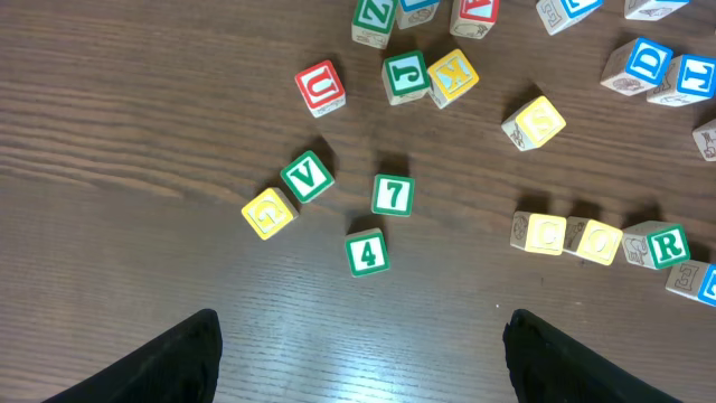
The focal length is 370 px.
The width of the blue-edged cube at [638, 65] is 4.1 centimeters.
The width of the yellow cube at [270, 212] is 3.3 centimeters.
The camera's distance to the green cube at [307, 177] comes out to 27.9 centimeters.
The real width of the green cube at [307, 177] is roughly 3.2 centimeters.
